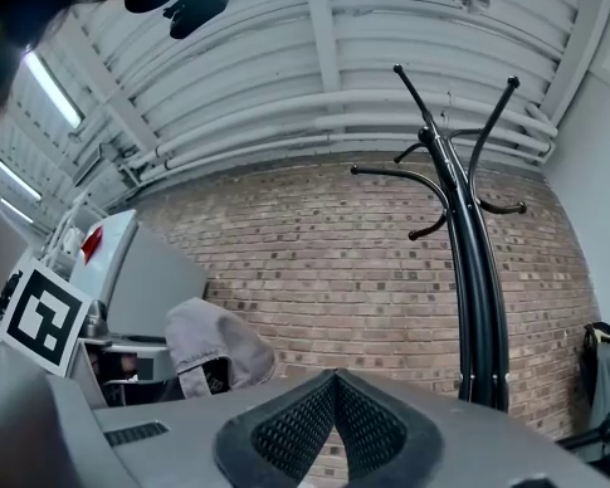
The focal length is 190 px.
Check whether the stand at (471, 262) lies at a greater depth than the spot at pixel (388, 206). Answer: no
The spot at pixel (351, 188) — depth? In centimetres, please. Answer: Estimated at 119.9 cm.
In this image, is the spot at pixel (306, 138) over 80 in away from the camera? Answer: no
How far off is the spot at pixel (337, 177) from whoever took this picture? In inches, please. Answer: 50.3 in.
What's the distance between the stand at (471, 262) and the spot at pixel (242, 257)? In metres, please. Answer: Best guess: 1.108 m.
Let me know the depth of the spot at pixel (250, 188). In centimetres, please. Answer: I'd estimate 144.1 cm.
